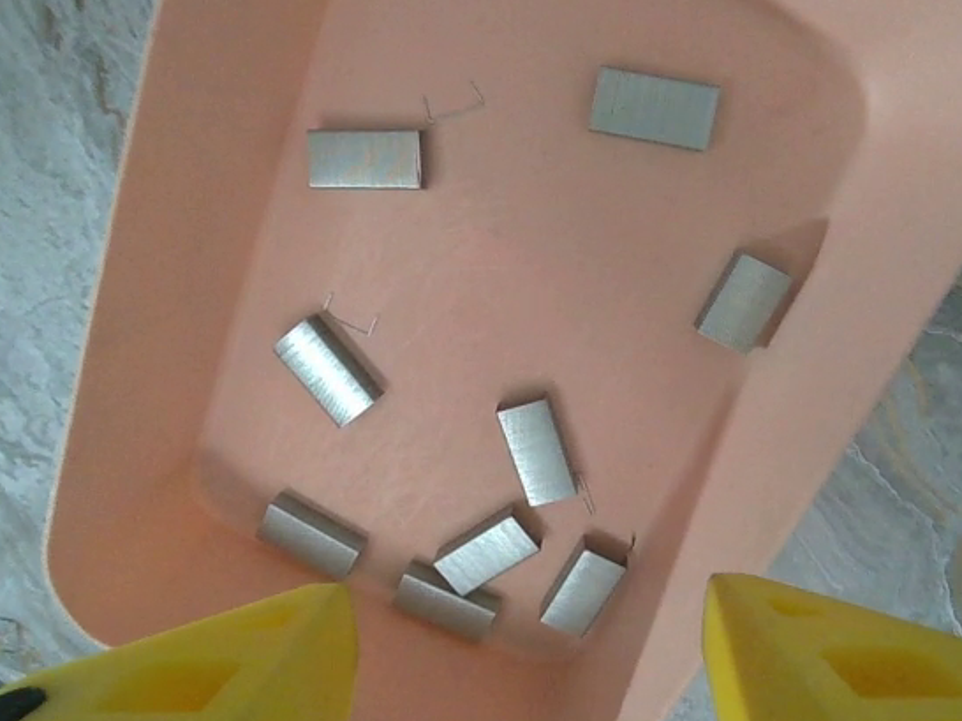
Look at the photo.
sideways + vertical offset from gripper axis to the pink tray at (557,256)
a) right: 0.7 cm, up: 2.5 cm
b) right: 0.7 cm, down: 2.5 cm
a)
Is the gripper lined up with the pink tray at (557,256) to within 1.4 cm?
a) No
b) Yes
a)
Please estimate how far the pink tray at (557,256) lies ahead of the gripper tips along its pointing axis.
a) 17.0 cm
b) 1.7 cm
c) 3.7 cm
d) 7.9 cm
d)
